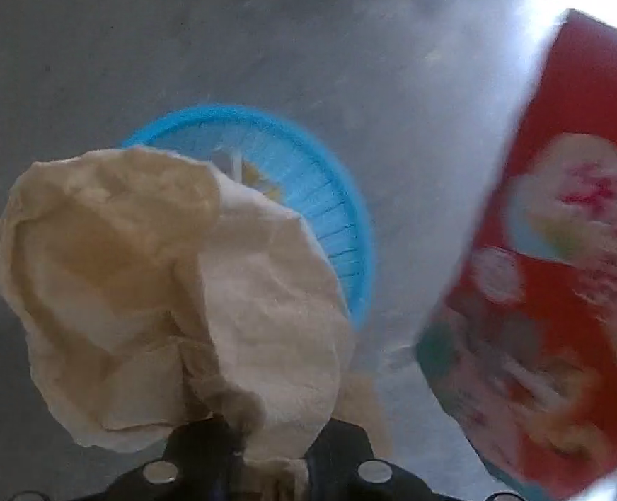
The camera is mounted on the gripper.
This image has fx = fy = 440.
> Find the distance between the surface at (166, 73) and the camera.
55.8 centimetres.
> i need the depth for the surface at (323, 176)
38.4 centimetres.
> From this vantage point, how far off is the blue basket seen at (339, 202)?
38.2 centimetres.
